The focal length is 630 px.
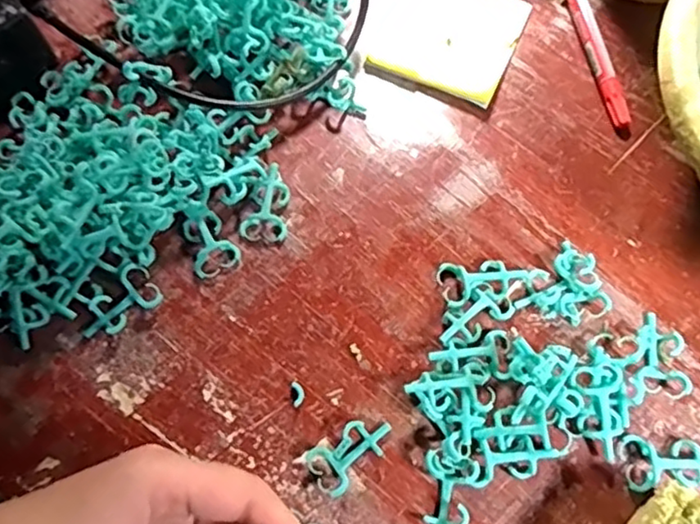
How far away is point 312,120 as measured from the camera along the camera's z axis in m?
0.349

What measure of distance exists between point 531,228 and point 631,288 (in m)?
0.056

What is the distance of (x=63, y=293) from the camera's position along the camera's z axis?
0.982ft

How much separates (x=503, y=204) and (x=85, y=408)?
229 millimetres

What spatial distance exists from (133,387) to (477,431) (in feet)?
0.528

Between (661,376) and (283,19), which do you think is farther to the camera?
(283,19)

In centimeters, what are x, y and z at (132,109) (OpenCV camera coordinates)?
(-11.1, -7.7, 31.9)

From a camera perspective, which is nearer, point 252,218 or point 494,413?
point 494,413

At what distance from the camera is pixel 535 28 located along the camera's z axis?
0.369 meters

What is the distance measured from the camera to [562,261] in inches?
12.16

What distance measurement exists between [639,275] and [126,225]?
0.253 meters

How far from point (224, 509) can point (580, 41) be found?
31.3 cm

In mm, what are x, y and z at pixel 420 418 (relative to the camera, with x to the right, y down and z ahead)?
(32, 72, 290)

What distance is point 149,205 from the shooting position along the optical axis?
30.4 cm

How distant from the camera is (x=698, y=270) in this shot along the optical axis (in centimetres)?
31.6

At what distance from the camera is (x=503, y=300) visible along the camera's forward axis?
30.9 cm

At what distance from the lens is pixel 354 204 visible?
330 mm

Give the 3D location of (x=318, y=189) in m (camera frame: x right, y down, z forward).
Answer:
(-0.017, -0.039, 0.334)

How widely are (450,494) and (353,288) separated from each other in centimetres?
10.6

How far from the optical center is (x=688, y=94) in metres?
0.270

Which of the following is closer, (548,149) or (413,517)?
(413,517)
